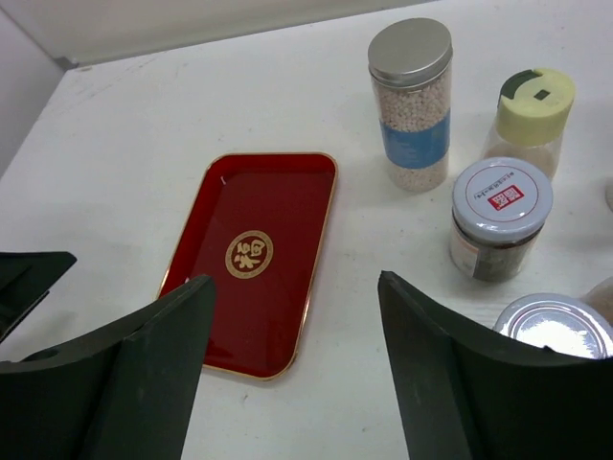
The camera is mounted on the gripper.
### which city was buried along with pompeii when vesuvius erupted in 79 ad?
herculaneum was also buried in that eruption.

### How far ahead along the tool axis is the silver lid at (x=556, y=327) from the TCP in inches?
0.5 inches

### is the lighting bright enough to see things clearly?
yes, bright and fairly even

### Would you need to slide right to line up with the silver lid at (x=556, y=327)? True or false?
true

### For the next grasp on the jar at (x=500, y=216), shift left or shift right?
right

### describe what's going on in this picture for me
a dark gripper hangs over a white table. a red tray with a gold rim and a round gold emblem sits near the middle, and several jars and containers are grouped on the right. nothing is being held between the fingers.

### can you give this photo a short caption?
gripper above a tabletop workspace

